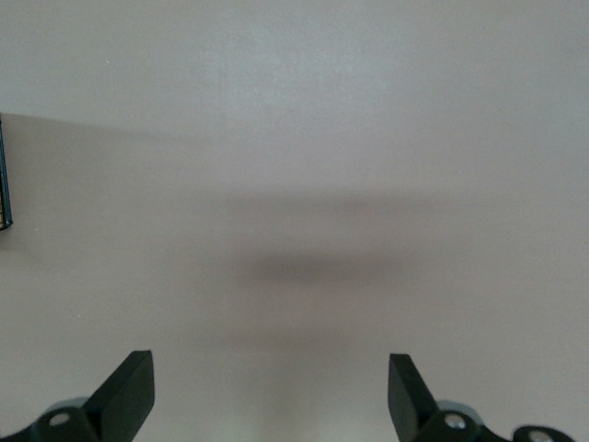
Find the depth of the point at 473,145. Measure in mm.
approx. 523 millimetres
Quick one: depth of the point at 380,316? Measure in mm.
approx. 579 millimetres
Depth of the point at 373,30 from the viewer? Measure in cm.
approx. 49.6 centimetres
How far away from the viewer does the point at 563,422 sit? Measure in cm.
approx. 60.9 centimetres
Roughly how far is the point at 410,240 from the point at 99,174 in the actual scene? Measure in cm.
approx. 43.5 centimetres
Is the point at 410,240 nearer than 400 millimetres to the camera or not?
no
